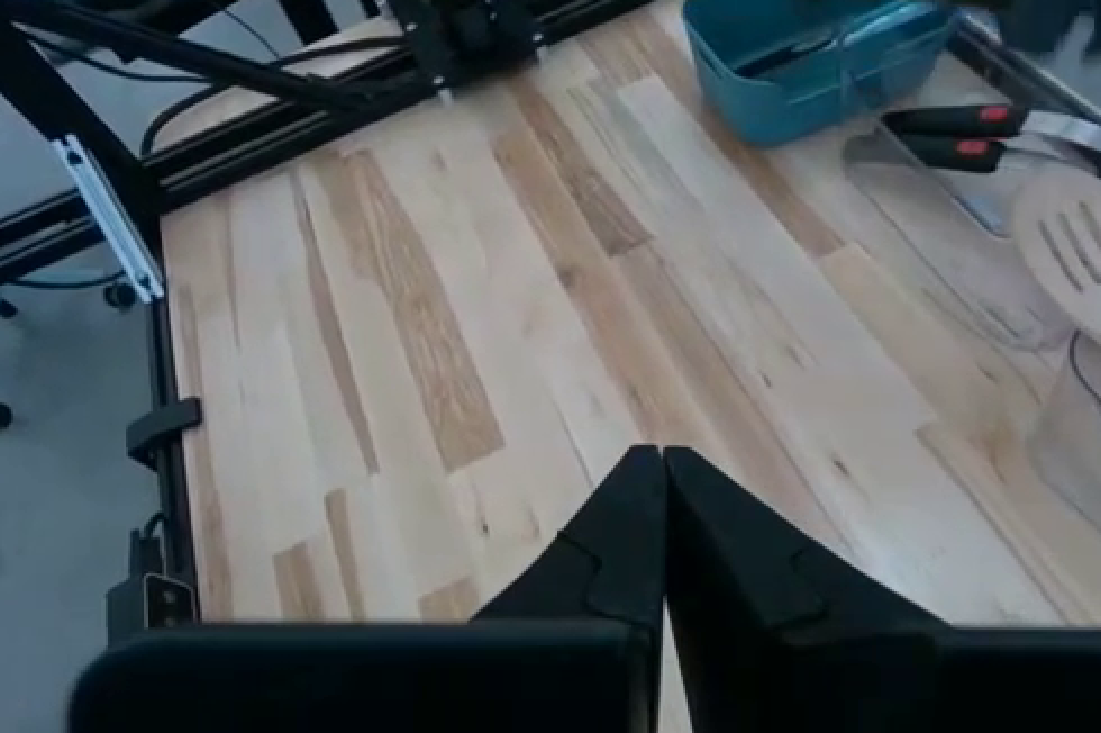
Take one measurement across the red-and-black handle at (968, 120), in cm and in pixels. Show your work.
True span ≈ 10.2 cm
Opposite edges: (884, 120), (1025, 120)
Span in pixels = 1025 − 884 = 141 px
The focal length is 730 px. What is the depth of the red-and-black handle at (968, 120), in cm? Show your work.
Distance from the camera = focal length × true span ÷ span in pixels = 730 × 10.2 ÷ 141 = 52.8 cm
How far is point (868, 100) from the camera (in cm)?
60.2
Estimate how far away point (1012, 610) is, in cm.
40.2
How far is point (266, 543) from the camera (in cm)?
50.6
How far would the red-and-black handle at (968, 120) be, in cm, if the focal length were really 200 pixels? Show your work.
Distance from the camera = focal length × true span ÷ span in pixels = 200 × 10.2 ÷ 141 = 14.5 cm
